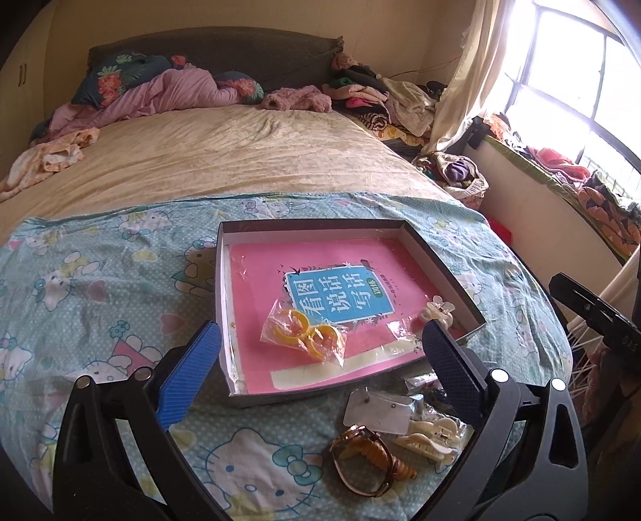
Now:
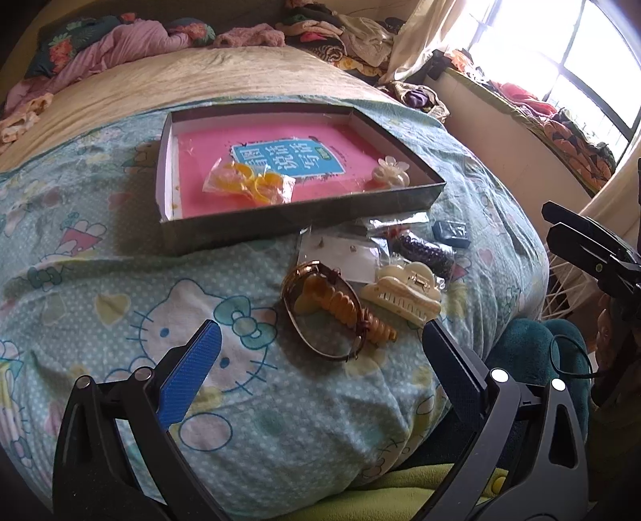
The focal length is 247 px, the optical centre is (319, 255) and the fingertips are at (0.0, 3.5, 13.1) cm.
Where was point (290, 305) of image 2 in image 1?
[336, 455]
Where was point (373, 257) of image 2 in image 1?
[409, 413]
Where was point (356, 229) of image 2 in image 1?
[398, 386]
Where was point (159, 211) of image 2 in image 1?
[227, 382]
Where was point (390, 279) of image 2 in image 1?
[420, 436]
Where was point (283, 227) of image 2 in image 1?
[336, 390]
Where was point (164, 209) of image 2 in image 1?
[226, 366]
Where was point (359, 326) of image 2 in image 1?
[389, 476]
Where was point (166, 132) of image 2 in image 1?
[218, 247]
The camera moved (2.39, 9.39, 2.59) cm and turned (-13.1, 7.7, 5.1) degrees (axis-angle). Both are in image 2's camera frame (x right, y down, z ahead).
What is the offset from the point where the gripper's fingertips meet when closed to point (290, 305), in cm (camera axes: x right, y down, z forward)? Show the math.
In image 1: (336, 455)
Lens distortion: too large to triangulate
Depth by eye ~ 17.1 cm
Right of the camera = (x - centre x) * depth / focal length = (290 - 319) * 17.1 / 247 = -2.0 cm
Down from the camera = (y - centre y) * depth / focal length = (305 - 255) * 17.1 / 247 = 3.5 cm
Offset = (right, down, depth) - fingertips = (-2.0, 3.5, 17.1) - (0.0, 3.5, 13.1) = (-2.0, 0.0, 4.0) cm
Would the fingertips close on that exact spot? no
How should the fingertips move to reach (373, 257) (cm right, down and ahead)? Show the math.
In image 1: (409, 413)
Lens distortion: too large to triangulate
Depth by eye ~ 20.6 cm
Right of the camera = (x - centre x) * depth / focal length = (373 - 319) * 20.6 / 247 = 4.5 cm
Down from the camera = (y - centre y) * depth / focal length = (257 - 255) * 20.6 / 247 = 0.2 cm
Offset = (right, down, depth) - fingertips = (4.5, 0.2, 20.6) - (0.0, 3.5, 13.1) = (4.5, -3.3, 7.5) cm
Would the fingertips close on that exact spot? no
